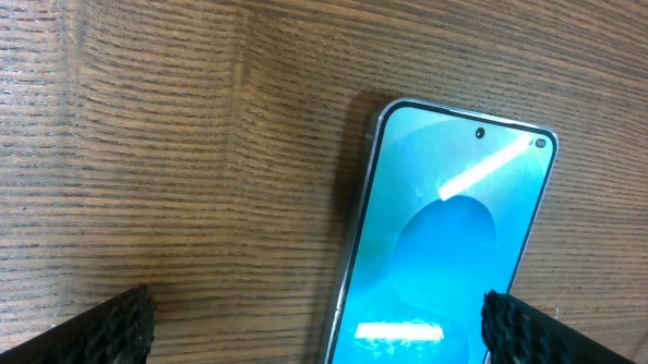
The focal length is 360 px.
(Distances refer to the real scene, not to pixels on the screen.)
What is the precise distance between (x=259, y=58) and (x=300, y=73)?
0.012 metres

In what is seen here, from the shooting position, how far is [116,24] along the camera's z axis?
0.081 meters

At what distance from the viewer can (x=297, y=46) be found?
94 mm

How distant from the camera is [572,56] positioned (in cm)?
12.9

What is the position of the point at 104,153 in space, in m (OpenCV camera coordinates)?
(-0.054, -0.007, 0.086)

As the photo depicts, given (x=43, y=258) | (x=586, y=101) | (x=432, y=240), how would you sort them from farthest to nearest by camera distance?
1. (x=586, y=101)
2. (x=432, y=240)
3. (x=43, y=258)

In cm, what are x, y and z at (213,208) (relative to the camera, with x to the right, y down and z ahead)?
(-3.0, 0.7, 9.7)

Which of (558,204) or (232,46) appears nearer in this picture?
(232,46)

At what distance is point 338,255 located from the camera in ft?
0.375

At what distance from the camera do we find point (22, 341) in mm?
90

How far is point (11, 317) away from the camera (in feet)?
0.288

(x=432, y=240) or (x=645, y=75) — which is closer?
(x=432, y=240)

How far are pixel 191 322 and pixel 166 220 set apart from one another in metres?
0.032

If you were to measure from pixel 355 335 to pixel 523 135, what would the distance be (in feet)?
0.283

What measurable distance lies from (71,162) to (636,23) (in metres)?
0.196

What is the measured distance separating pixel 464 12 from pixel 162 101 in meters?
0.093

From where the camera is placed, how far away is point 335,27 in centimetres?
9.6

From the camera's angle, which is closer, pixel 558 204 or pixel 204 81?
pixel 204 81

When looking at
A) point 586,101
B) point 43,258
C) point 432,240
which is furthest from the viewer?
point 586,101

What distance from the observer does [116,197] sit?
3.51 inches

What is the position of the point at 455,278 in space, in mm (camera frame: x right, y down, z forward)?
(46, 34, 123)

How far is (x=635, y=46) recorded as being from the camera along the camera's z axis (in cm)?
13.8
